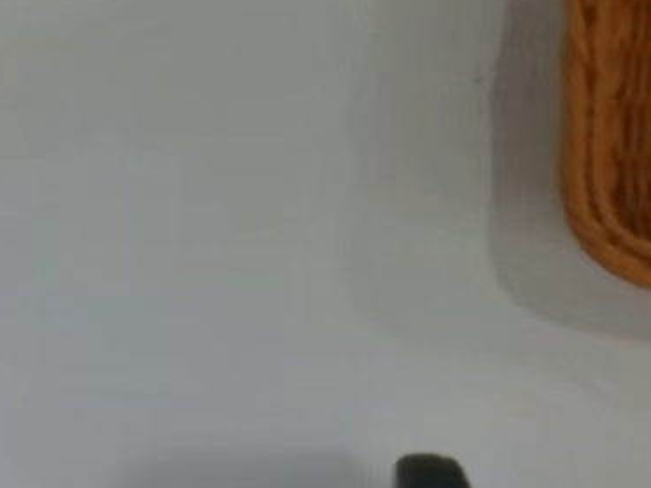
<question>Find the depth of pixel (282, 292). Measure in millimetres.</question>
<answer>about 456 mm</answer>
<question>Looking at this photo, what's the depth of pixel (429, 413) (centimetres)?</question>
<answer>about 44.4 cm</answer>
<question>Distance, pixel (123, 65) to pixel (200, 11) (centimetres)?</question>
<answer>about 4.3 cm</answer>
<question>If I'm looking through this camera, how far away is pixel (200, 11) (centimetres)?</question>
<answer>about 48.8 cm</answer>
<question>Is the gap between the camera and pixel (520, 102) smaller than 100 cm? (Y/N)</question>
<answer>Y</answer>
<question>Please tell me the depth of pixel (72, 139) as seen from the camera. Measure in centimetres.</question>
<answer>about 47.2 cm</answer>
